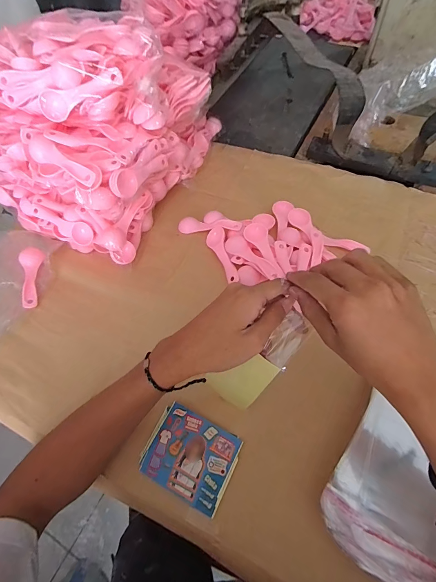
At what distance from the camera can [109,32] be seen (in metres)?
0.40

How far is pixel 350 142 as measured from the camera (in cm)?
59.0

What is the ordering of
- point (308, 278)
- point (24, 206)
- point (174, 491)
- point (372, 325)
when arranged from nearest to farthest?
point (372, 325)
point (308, 278)
point (174, 491)
point (24, 206)

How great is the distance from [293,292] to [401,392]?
11.7 cm

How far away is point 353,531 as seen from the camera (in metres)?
0.28

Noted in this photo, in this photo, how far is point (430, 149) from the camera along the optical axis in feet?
1.98

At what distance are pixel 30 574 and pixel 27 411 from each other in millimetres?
172

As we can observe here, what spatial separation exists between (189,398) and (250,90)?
74.7cm

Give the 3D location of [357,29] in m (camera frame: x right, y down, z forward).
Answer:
(0.403, -0.758, 0.896)

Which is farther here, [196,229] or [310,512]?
[196,229]

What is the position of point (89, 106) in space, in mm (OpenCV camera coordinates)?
(-173, -247, 414)

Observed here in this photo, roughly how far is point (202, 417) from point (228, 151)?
1.698ft

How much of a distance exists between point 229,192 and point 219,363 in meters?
0.39

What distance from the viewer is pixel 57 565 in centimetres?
102.2

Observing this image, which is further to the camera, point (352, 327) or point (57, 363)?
point (57, 363)

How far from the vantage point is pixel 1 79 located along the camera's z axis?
15.77 inches

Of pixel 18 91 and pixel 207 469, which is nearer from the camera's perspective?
pixel 207 469

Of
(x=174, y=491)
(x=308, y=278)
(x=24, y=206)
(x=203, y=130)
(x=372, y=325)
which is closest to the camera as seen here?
(x=372, y=325)

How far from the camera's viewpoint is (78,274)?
1.659ft

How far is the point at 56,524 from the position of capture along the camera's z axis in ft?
3.34

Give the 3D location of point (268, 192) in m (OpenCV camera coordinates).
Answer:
(0.094, -0.185, 0.579)

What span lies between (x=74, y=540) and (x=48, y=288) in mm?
1048

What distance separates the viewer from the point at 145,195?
49.8cm
